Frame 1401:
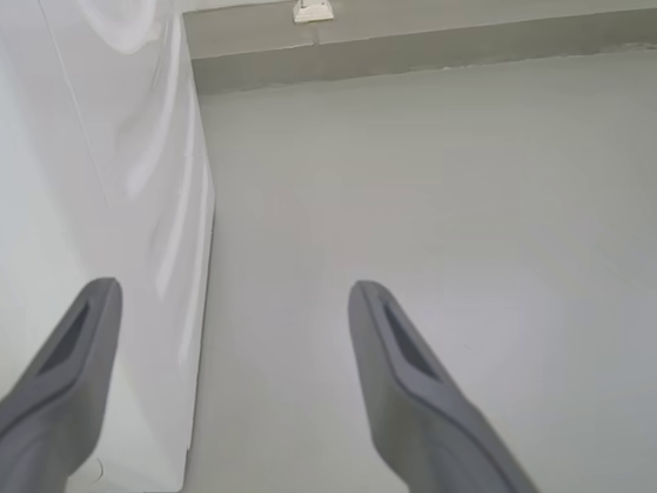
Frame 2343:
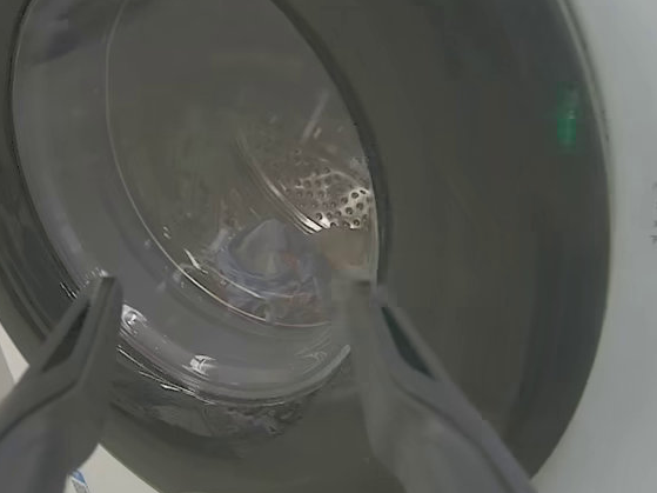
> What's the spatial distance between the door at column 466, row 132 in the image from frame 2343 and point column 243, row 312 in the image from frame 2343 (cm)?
23.8
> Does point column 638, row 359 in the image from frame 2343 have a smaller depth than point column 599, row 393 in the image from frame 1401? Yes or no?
yes
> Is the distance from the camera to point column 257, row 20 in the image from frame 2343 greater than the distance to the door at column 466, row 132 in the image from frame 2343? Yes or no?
yes
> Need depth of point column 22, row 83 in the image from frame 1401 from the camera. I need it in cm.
23.6
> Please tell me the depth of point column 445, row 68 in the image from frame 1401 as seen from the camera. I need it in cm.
113.3
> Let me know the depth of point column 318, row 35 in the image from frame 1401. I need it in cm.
110.3
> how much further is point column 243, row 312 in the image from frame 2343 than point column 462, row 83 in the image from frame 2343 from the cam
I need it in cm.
19.4
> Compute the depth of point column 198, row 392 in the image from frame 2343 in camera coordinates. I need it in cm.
42.9
